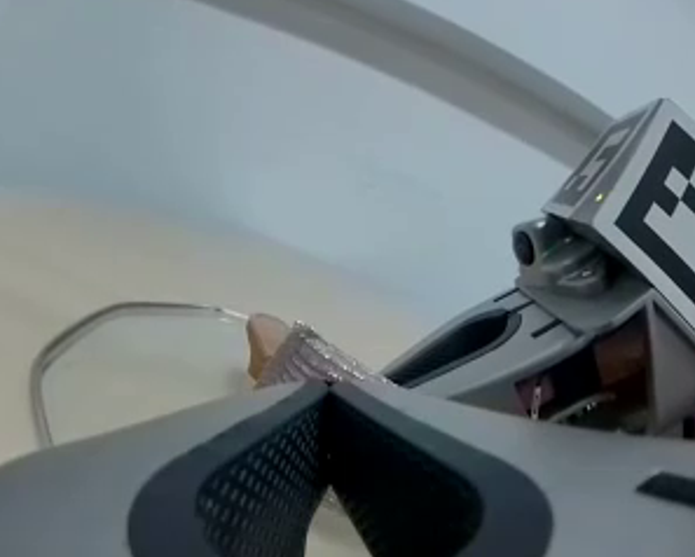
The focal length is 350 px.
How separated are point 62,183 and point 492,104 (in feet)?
4.540

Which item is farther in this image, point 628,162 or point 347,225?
point 347,225

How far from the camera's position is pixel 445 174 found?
98.9 cm

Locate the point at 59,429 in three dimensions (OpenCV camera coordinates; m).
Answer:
(-0.156, 0.092, 0.162)

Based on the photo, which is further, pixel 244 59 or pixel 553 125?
pixel 553 125

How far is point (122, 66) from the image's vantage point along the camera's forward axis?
82.0 centimetres

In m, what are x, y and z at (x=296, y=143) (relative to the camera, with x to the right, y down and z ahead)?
(-0.146, -0.376, 0.931)

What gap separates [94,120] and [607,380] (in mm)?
1248

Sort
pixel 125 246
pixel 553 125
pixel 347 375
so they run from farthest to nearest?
pixel 553 125 > pixel 125 246 > pixel 347 375

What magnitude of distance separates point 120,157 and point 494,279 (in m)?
1.218

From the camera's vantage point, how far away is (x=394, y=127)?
3.087 feet

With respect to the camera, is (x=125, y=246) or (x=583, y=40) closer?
(x=125, y=246)

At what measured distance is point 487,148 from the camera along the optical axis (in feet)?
3.213

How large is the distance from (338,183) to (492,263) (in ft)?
1.782

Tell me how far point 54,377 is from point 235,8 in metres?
1.062

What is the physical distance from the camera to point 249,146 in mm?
922

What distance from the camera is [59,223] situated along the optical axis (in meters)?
0.406

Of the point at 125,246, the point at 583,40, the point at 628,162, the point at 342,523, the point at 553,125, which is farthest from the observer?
the point at 553,125

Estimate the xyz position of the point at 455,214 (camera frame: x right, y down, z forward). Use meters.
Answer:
(0.324, -0.186, 1.022)

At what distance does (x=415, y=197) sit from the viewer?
3.279 feet

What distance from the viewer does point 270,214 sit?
97.9 cm

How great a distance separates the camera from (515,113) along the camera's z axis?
958 mm

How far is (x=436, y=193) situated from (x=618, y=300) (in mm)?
943
